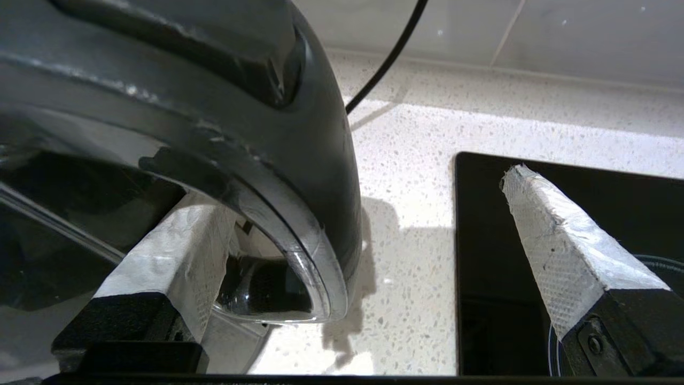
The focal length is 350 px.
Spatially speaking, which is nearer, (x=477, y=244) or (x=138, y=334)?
(x=138, y=334)

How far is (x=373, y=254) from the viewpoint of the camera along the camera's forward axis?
0.273 m

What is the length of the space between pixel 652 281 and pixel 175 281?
10.7 centimetres

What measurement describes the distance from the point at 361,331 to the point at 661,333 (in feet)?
0.650

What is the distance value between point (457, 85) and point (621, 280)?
0.283 m

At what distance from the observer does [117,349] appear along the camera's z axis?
67mm

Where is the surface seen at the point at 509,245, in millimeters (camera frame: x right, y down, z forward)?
(132, 38, 277)

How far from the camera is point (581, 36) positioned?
27.6cm

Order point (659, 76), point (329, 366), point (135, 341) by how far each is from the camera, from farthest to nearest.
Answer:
point (659, 76)
point (329, 366)
point (135, 341)

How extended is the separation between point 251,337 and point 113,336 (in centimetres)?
17.5

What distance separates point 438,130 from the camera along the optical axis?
33.1cm

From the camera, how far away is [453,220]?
28.8 cm

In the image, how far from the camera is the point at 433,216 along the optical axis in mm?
289

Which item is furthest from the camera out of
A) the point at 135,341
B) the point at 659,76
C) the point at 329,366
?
the point at 659,76

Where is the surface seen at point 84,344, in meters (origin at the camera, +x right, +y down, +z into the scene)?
(-0.050, 0.028, 0.067)

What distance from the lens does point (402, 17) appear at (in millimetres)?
280

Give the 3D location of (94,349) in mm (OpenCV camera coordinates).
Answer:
(-48, 29, 67)

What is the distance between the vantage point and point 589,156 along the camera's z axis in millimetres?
322

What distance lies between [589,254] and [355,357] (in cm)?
18.8

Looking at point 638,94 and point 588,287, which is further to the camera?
point 638,94

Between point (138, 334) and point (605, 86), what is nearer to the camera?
point (138, 334)

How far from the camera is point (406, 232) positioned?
11.10 inches

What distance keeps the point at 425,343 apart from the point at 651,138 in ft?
0.991
